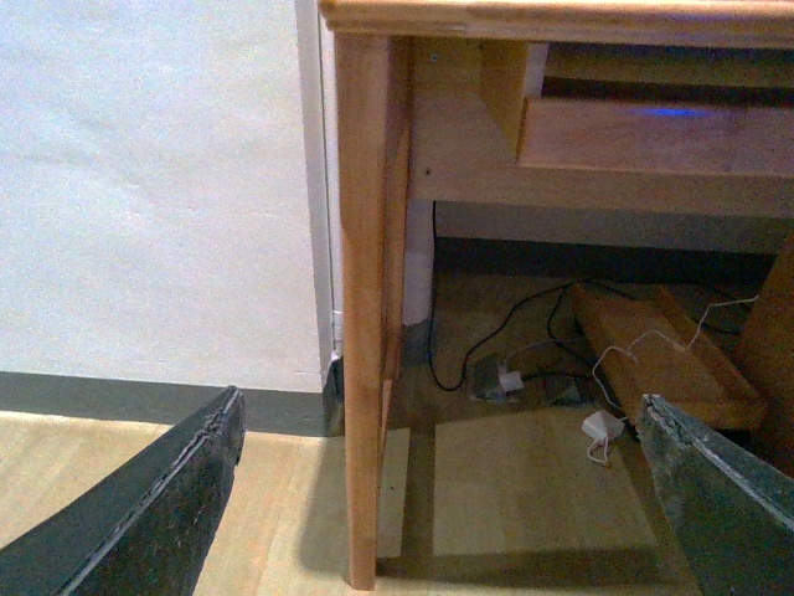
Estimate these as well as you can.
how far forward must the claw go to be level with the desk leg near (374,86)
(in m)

0.306

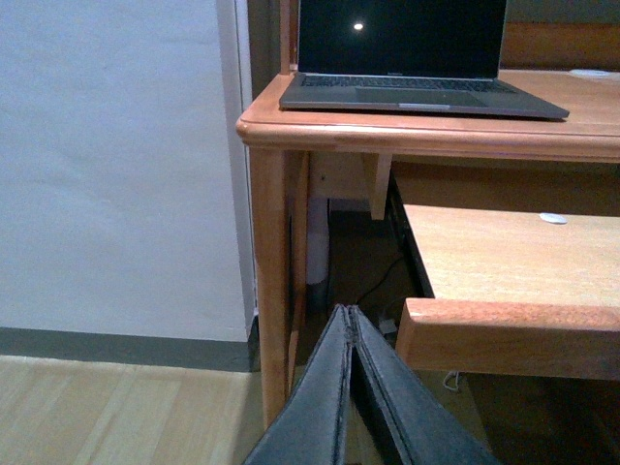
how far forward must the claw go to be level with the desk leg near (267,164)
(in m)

0.303

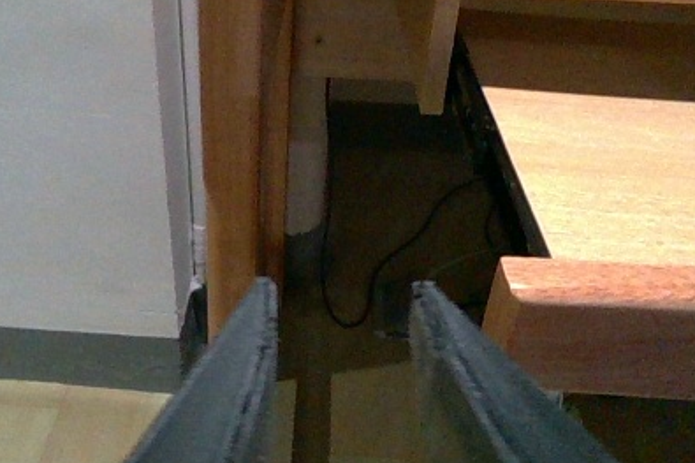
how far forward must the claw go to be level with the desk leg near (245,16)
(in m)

0.301

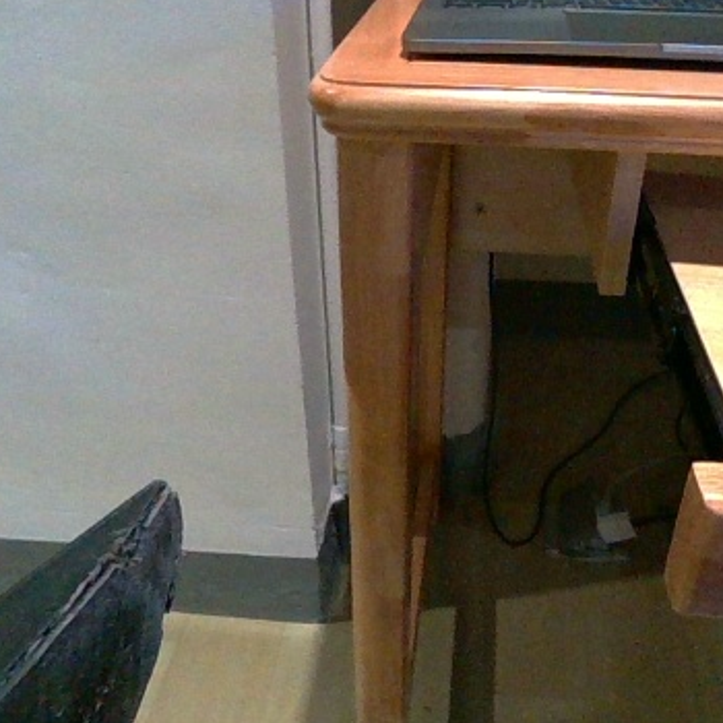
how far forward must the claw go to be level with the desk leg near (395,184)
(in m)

0.302

